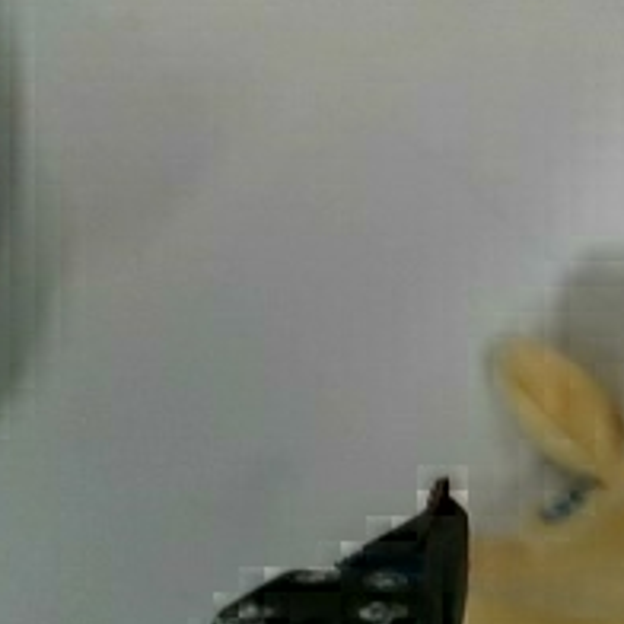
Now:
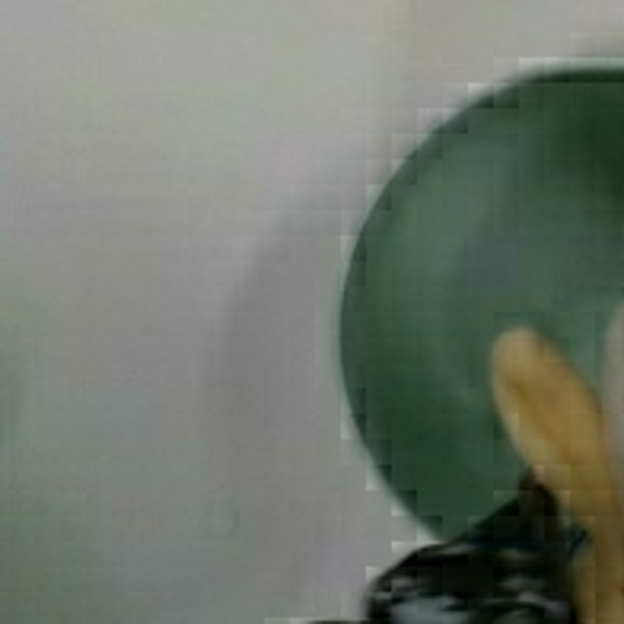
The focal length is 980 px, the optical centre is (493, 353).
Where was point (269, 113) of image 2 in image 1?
out of view
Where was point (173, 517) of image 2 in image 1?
out of view
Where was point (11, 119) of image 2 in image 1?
out of view
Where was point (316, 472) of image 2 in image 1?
out of view
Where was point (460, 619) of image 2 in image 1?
on the gripper
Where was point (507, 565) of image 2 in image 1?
on the gripper
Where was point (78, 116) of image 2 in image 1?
out of view
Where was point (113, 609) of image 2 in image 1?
out of view
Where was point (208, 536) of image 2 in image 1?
out of view
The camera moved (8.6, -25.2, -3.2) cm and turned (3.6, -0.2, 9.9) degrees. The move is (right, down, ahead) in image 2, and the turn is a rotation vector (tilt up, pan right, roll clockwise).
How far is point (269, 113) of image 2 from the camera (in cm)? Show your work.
Match in image 1: out of view, so can't triangulate
Depth by eye: about 28.5 cm
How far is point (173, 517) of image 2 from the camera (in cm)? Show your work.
Match in image 1: out of view, so can't triangulate
Depth by eye: about 27.8 cm
